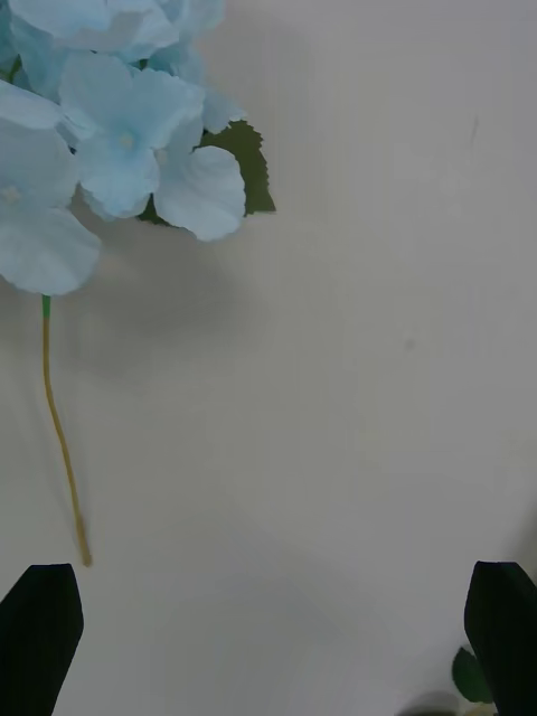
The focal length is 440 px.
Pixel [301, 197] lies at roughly 0.255 m from the camera.
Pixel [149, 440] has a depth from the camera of 0.262 m.
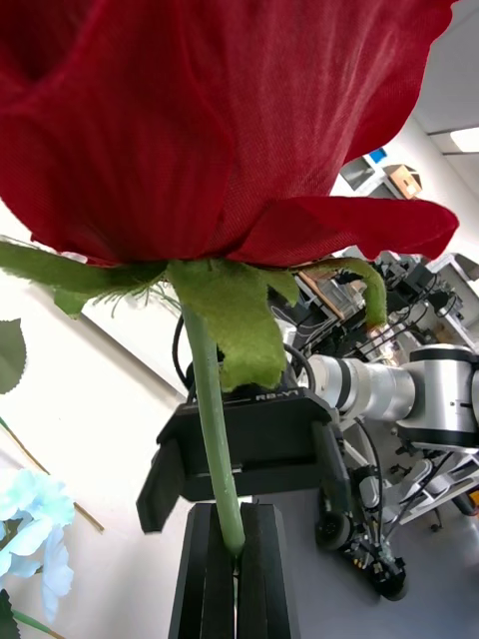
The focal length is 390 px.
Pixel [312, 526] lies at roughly 2.176 m from the camera.
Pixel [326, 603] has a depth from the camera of 1.842 m.
